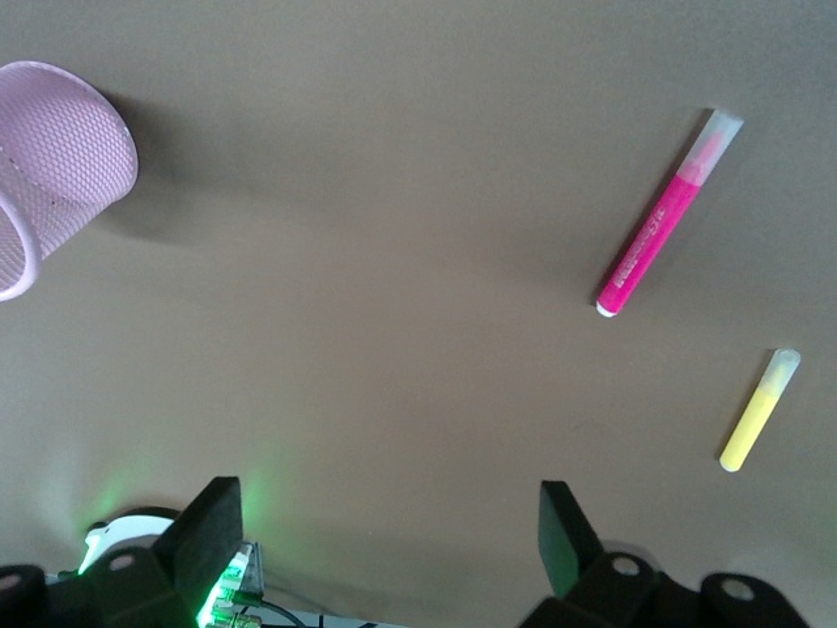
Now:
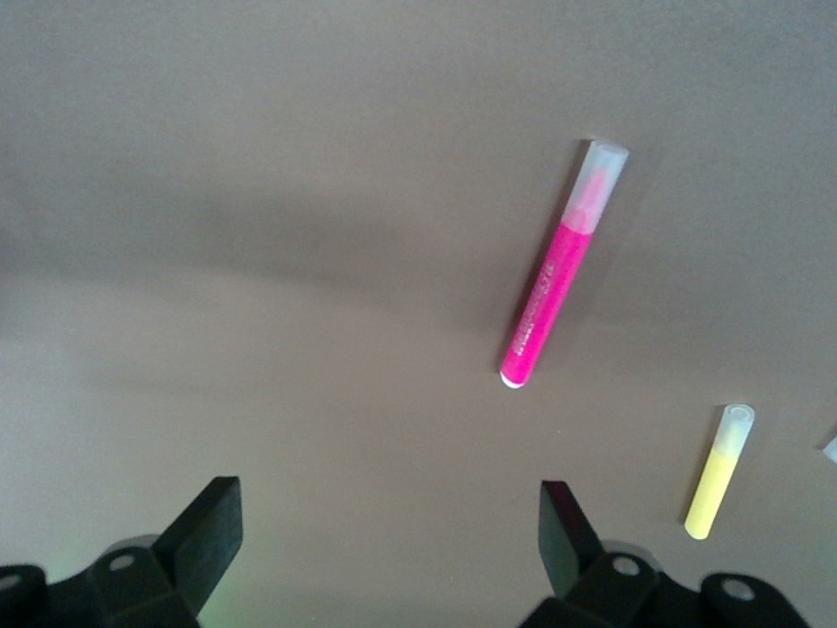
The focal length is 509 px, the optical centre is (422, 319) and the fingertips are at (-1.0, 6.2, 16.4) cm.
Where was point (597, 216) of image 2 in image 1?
[708, 171]
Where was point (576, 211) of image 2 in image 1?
[692, 165]
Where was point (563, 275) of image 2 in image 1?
[670, 220]
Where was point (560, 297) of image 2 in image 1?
[663, 240]
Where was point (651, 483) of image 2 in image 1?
[699, 417]
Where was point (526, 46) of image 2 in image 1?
[677, 28]
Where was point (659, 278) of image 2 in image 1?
[744, 230]
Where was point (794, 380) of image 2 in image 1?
out of view
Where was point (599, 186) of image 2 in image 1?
[715, 146]
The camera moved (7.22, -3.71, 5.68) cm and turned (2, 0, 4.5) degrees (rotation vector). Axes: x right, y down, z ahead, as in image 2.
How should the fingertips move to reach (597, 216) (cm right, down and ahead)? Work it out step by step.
Match in image 1: (708, 171)
Lens distortion: small
With the camera's turn undone = (708, 171) rotated by (-2, 0, -4.5) degrees = (693, 168)
Disparity in x = 693 - 597 = 96 px
Pixels from centre = 693 - 422 = 271 px
Depth = (focal length × move right - pixels from centre × move ahead) / disparity = (509 × 7.22 - 271 × 5.68) / 96 = (3674.98 - 1539.28) / 96 = 2135.7 / 96 = 22.2 cm
Right of the camera = (x - centre x) × depth / focal length = (597 - 422) × 22.2 / 509 = 7.6 cm
Down from the camera = (y - centre y) × depth / focal length = (216 - 319) × 22.2 / 509 = -4.5 cm
Offset = (right, down, depth) - fingertips = (7.6, -4.5, 22.2) - (-1.0, 6.2, 16.4) = (8.6, -10.7, 5.8) cm
Is that point where the fingertips would close? no
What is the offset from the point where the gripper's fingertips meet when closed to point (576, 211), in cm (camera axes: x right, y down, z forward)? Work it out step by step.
Match in image 1: (692, 165)
Lens distortion: small
With the camera's turn undone = (692, 165) rotated by (-2, 0, -4.5) degrees = (677, 164)
Disparity in x = 677 - 576 = 101 px
Pixels from centre = 677 - 422 = 255 px
Depth = (focal length × move right - pixels from centre × move ahead) / disparity = (509 × 7.22 - 255 × 5.68) / 101 = (3674.98 - 1448.4) / 101 = 2226.58 / 101 = 22.0 cm
Right of the camera = (x - centre x) × depth / focal length = (576 - 422) × 22.0 / 509 = 6.7 cm
Down from the camera = (y - centre y) × depth / focal length = (211 - 319) × 22.0 / 509 = -4.7 cm
Offset = (right, down, depth) - fingertips = (6.7, -4.7, 22.0) - (-1.0, 6.2, 16.4) = (7.7, -10.9, 5.6) cm
Is that point where the fingertips would close? no
